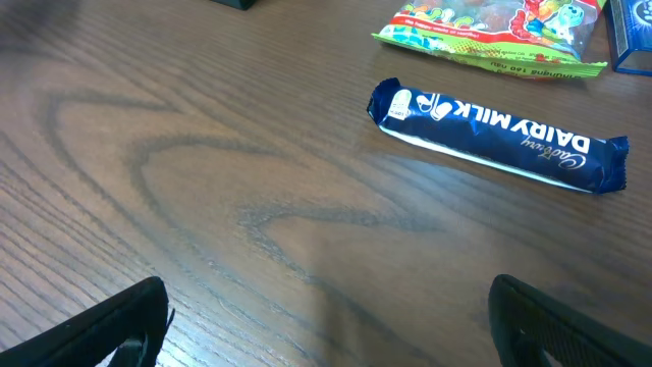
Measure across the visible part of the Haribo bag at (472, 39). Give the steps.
Physical span ~ 14.3 cm
Endpoints: (378, 39), (588, 39)
Span in the image = 588 - 378 = 210 px
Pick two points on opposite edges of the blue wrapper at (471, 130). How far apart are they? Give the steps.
Physical span ~ 14.2 cm
Endpoints: (369, 105), (625, 169)
Span in the image = sqrt((625 - 369)**2 + (169 - 105)**2) = 264 px
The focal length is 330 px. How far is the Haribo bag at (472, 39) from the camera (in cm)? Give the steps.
Depth = focal length * physical span / span in the image = 330 * 14.3 / 210 = 22.5 cm
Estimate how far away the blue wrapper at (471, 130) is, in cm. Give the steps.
Depth = focal length * physical span / span in the image = 330 * 14.2 / 264 = 17.8 cm
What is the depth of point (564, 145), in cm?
17.7
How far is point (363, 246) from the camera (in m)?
0.185
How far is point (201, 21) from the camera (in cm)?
28.1
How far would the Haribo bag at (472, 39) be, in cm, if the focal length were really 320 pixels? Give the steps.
Depth = focal length * physical span / span in the image = 320 * 14.3 / 210 = 21.8 cm
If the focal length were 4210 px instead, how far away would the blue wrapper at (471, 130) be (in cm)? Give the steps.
Depth = focal length * physical span / span in the image = 4210 * 14.2 / 264 = 226.4 cm
